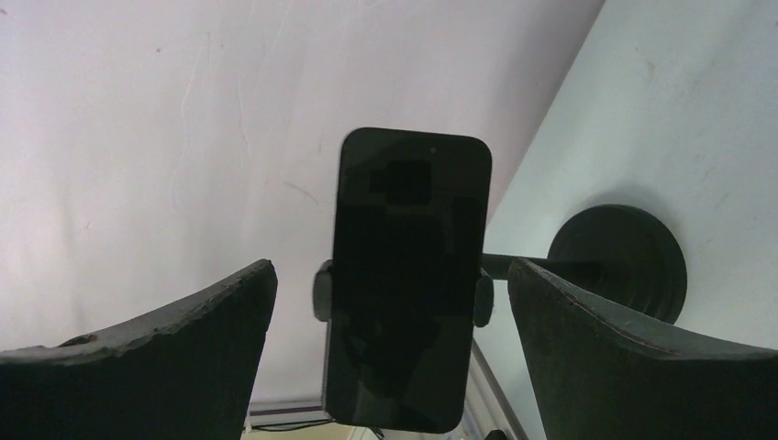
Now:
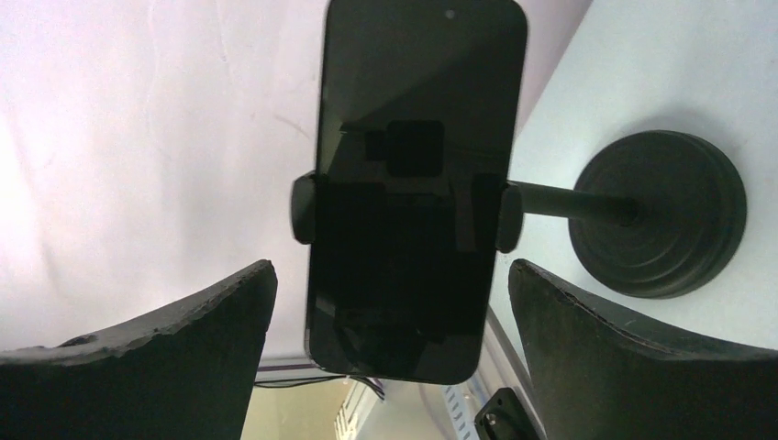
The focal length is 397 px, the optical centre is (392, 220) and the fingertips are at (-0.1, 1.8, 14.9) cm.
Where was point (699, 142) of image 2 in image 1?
[647, 217]
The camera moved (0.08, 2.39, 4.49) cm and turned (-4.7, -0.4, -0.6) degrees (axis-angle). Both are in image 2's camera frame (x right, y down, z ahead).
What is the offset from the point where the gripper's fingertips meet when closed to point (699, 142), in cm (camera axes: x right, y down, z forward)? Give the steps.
In image 1: (647, 217)
Lens distortion: small
Corrected for the turn = (647, 217) rotated by (4.7, 0.4, 0.6) degrees = (652, 187)
Disparity in x = 652 − 699 = -47 px
Pixels from centre = 652 − 392 = 260 px
Depth = (focal length × move right − pixels from centre × move ahead) / disparity = (397 × 0.08 − 260 × 4.49) / (-47) = (31.76 − 1167.4) / (-47) = -1135.64 / (-47) = 24.2 cm
Right of the camera ≈ 19.0 cm
Down from the camera ≈ -4.9 cm
From the fingertips = (right, down, depth) − fingertips = (19.0, -4.9, 24.2) − (-0.1, 1.8, 14.9) = (19.1, -6.7, 9.3) cm
Between the fingers? no
